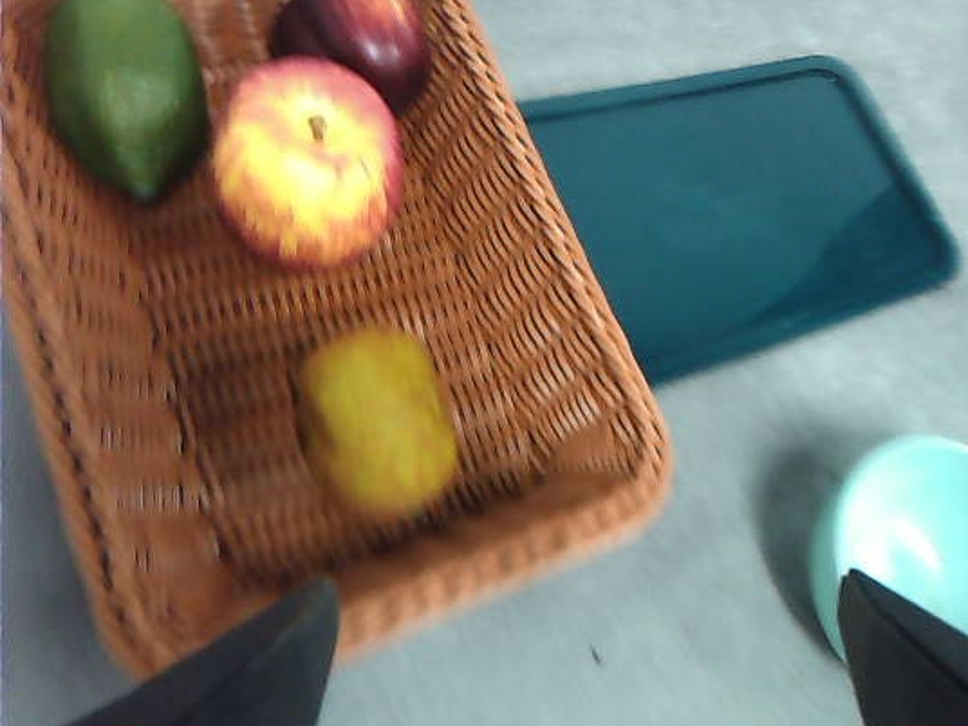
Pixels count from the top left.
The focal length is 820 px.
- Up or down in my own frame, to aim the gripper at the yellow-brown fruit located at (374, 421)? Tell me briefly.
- You'd move down.
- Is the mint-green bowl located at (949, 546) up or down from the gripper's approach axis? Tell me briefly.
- Move the gripper down.
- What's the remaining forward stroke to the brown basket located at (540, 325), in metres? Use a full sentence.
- The axial distance from the jaws to the brown basket located at (540, 325) is 0.225 m.
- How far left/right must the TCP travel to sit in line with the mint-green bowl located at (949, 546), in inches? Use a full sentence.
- Seen from the wrist camera, the mint-green bowl located at (949, 546) is offset from the fingertips by 6.9 in to the right.
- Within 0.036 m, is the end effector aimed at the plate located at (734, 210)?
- no
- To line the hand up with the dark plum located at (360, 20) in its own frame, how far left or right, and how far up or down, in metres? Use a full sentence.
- Move the gripper 0.092 m to the left and 0.097 m up.
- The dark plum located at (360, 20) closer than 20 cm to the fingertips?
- no
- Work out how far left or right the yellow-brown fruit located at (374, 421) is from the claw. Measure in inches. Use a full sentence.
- Measured sideways from the fingers, the position of the yellow-brown fruit located at (374, 421) is 3.0 in to the left.
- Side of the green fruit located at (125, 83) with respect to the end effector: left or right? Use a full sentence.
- To bring the tool in line with the green fruit located at (125, 83), nudge it left.
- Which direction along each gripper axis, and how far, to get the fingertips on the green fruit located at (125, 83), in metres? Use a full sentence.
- It's 0.169 m to the left, 0.074 m up and 0.212 m forward.
